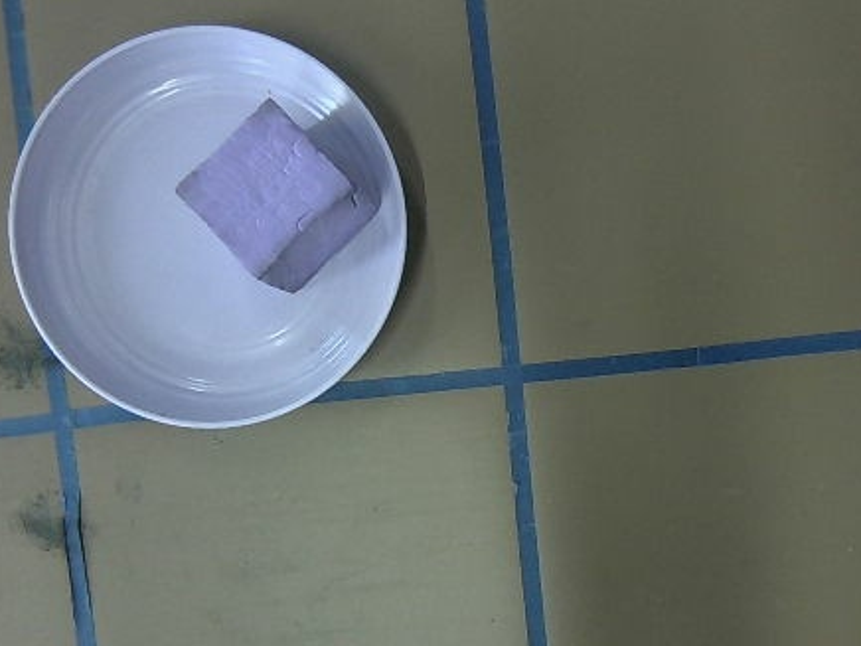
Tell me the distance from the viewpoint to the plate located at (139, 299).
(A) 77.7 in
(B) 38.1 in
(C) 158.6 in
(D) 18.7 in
(D) 18.7 in
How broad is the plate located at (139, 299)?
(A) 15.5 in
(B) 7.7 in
(B) 7.7 in
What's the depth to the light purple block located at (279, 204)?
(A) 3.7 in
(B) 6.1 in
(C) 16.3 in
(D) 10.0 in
(C) 16.3 in
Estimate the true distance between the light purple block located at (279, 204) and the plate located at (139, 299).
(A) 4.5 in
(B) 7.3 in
(A) 4.5 in
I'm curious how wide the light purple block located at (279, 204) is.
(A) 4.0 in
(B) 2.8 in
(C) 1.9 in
(B) 2.8 in
